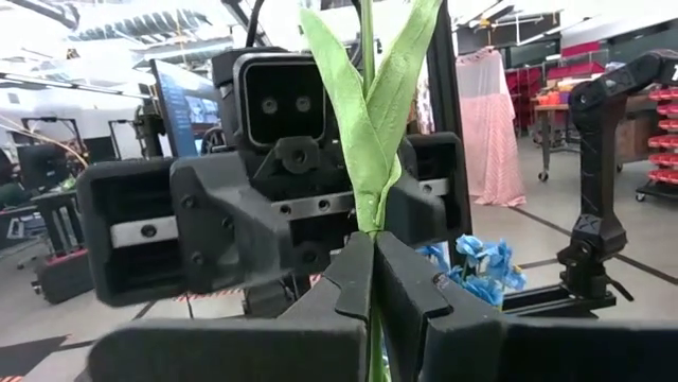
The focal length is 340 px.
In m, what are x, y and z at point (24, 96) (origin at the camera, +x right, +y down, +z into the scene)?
(-4.081, -1.267, 4.379)

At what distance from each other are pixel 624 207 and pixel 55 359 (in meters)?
5.048

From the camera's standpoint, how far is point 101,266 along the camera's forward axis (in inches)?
5.61

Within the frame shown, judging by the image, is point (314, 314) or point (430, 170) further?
point (430, 170)

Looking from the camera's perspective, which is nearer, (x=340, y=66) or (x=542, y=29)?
(x=340, y=66)

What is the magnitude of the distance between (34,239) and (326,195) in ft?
18.733

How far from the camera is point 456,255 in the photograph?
11.32 inches

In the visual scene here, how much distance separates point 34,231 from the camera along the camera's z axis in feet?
14.060

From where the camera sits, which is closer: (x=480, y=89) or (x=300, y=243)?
(x=300, y=243)

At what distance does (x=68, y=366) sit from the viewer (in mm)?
2288

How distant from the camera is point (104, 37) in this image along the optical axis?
4257mm

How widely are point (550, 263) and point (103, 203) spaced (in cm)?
300.8

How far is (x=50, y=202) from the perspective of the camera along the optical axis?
359.8cm

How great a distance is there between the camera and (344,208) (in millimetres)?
171

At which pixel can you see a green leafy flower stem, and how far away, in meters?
(370, 126), 0.110 meters

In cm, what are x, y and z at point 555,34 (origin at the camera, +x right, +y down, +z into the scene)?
(323.0, -241.2, 512.6)

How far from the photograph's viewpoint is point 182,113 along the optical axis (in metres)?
1.177

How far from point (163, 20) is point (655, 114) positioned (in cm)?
546.9
